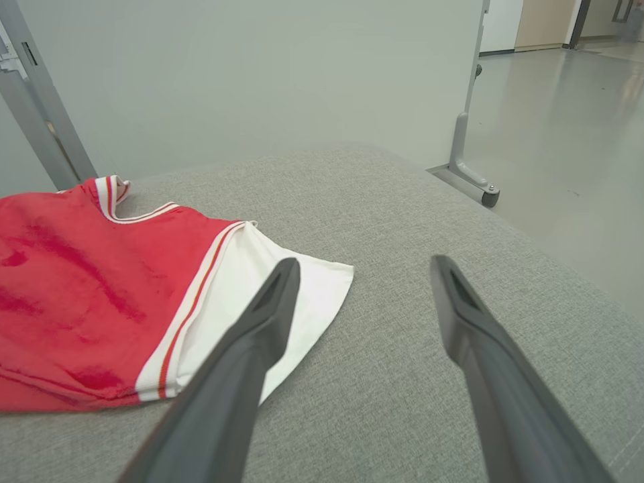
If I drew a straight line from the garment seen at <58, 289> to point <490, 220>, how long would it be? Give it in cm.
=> 36.2 cm
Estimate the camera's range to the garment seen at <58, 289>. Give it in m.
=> 0.236 m
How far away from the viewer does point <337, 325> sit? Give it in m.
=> 0.224 m
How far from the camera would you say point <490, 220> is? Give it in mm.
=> 319 mm
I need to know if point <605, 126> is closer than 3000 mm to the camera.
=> yes
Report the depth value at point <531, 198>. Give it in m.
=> 1.232 m
